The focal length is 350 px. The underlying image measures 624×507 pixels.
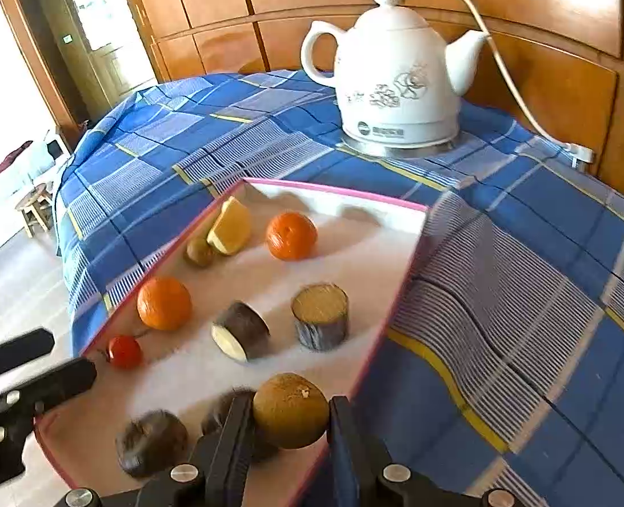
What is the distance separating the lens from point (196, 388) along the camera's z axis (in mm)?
210

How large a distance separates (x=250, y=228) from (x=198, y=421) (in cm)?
17.1

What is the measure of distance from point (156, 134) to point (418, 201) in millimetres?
539

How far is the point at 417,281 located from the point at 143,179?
1.393 ft

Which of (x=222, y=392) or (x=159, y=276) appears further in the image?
(x=159, y=276)

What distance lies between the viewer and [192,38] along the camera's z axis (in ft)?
3.155

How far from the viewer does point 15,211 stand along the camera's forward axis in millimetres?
1601

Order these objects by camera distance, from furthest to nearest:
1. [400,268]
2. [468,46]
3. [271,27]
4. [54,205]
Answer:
[271,27]
[54,205]
[468,46]
[400,268]

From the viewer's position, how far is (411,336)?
0.205 meters

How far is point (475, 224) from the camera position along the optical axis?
0.917 ft

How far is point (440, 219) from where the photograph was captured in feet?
0.931

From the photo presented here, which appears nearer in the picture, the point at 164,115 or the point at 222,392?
the point at 222,392

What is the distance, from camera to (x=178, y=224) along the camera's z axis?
13.75 inches

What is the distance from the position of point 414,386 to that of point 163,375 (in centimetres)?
16.9

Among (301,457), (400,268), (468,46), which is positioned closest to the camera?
(301,457)

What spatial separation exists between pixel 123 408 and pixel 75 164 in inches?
25.75

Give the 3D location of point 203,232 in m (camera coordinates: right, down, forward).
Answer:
(-0.097, -0.021, 0.306)

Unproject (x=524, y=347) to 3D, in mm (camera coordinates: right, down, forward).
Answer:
(145, 57, 200)

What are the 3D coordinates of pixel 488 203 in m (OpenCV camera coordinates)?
(0.166, -0.053, 0.301)

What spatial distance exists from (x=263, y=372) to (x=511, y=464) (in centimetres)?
16.5

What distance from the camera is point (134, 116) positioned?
748 mm

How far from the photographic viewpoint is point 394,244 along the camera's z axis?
0.278 m
